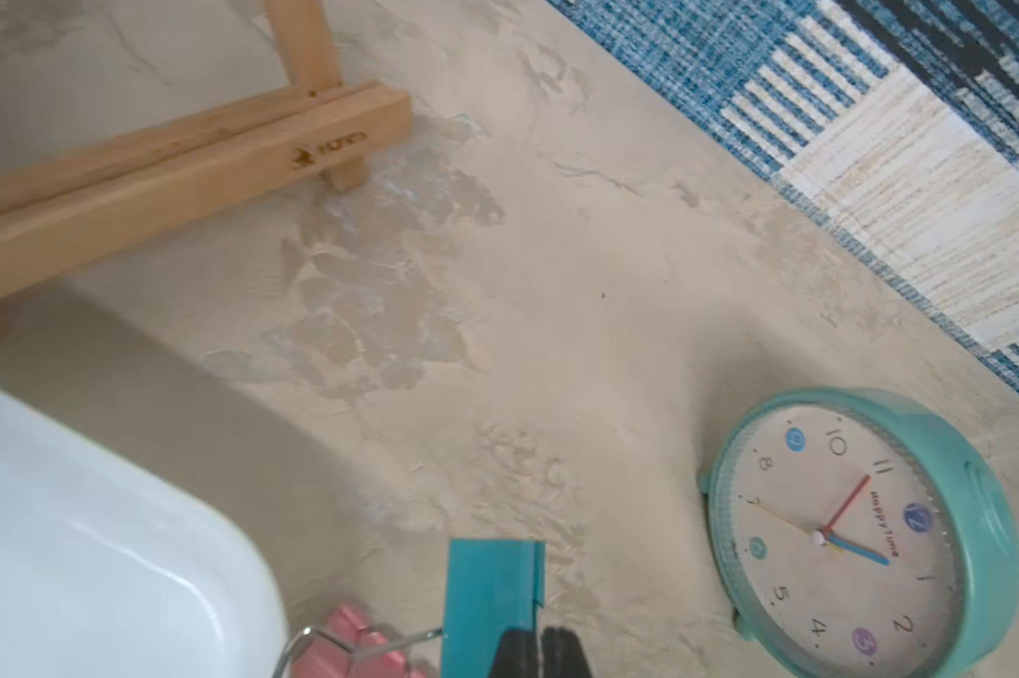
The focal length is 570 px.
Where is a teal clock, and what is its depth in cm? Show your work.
Position in the image: (867, 550)
Endpoints: (723, 581), (1006, 503)
Size in pixels = √((1006 - 723)² + (581 - 503)²) = 294 px
Actual size ≈ 12.8 cm
Distance = focal length × actual size / size in pixels = 570 × 12.8 / 294 = 24.8 cm
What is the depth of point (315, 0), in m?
0.227
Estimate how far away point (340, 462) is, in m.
0.245
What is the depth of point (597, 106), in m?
0.404
